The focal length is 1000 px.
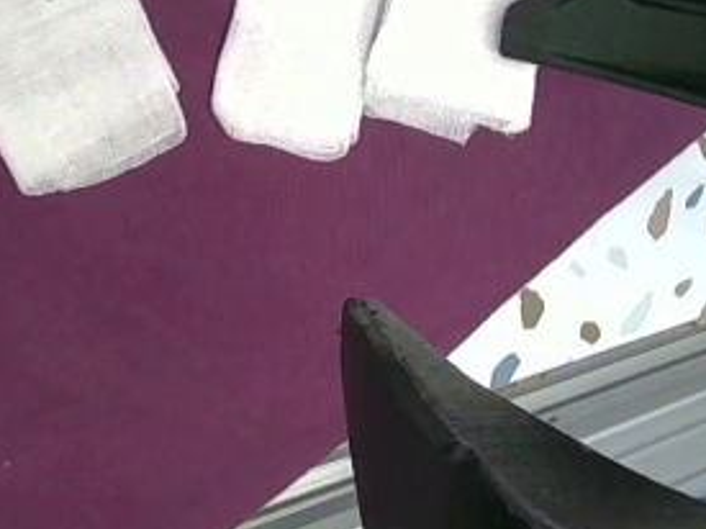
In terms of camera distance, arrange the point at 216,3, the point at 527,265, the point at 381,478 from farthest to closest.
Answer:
the point at 527,265
the point at 216,3
the point at 381,478

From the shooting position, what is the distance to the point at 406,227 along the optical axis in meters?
0.324

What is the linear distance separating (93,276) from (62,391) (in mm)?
35

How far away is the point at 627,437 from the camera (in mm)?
451

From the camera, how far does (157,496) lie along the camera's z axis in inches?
12.21

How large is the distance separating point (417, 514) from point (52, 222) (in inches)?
6.76

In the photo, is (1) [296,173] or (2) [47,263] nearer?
(2) [47,263]

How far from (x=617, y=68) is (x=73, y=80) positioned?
14.1cm

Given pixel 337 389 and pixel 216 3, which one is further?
pixel 337 389

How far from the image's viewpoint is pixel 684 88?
0.861ft

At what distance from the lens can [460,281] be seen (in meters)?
0.349

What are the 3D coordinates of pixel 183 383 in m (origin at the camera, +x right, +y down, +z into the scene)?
(-0.050, 0.035, 0.298)

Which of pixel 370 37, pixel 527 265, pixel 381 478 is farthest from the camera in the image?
pixel 527 265

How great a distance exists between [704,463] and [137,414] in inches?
12.04

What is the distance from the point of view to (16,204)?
9.55 inches

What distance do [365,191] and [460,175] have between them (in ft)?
0.122

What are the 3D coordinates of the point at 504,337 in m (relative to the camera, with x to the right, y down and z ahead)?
(0.054, 0.025, 0.378)

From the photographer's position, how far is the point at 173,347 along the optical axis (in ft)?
0.952

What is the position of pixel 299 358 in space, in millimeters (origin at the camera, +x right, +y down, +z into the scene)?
(-18, 29, 321)

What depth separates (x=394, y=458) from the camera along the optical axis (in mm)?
115

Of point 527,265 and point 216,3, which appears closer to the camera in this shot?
point 216,3

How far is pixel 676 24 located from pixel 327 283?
12.4cm

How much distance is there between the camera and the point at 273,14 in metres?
0.260
